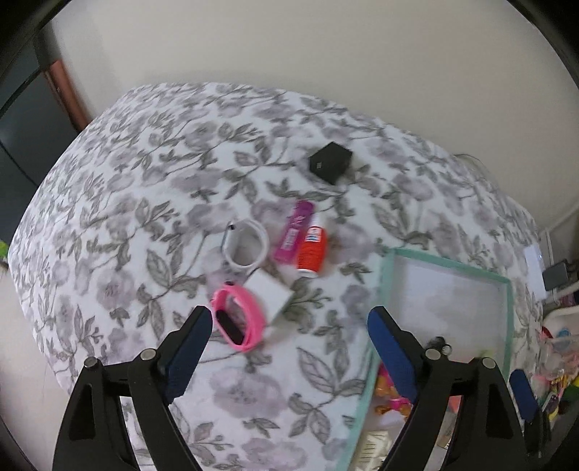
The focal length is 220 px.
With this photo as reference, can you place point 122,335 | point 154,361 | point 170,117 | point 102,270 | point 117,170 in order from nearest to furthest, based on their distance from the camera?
1. point 154,361
2. point 122,335
3. point 102,270
4. point 117,170
5. point 170,117

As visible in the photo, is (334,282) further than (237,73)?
No

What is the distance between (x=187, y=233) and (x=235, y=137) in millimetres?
186

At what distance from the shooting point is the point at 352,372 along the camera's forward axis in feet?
0.66

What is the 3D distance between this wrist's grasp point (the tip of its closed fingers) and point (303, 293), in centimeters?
10.8

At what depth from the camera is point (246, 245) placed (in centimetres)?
25.6

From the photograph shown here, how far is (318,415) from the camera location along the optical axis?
184 millimetres

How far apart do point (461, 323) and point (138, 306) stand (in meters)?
0.41

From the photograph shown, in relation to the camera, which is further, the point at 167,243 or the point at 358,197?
the point at 358,197

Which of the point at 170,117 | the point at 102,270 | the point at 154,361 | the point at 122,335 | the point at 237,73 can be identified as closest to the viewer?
the point at 154,361

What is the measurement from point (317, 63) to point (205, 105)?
0.25 meters

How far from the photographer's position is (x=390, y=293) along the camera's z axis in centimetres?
23.3

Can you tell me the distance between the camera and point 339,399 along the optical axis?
0.626ft

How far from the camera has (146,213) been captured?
0.27 meters

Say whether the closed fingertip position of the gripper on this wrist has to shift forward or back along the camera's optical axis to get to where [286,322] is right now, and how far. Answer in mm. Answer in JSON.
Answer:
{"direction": "forward", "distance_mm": 93}

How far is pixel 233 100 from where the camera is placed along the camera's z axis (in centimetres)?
38.3

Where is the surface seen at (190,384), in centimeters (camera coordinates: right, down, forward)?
(-10.6, 14.7, 19.2)

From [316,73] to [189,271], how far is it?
44.7cm

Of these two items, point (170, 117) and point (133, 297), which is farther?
point (170, 117)

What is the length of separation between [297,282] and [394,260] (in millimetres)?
120

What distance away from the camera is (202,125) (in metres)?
0.35

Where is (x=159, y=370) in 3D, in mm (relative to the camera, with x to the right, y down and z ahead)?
(-47, 45, 63)

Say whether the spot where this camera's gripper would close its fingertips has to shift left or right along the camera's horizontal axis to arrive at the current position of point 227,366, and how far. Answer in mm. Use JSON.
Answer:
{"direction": "left", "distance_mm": 63}

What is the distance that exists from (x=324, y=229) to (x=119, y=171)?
1.254ft

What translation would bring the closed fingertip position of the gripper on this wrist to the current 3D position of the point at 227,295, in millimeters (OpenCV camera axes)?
(-61, 11, 83)

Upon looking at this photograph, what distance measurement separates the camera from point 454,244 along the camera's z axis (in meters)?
0.26

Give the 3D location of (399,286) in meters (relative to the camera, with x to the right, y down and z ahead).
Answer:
(0.130, 0.044, 0.236)
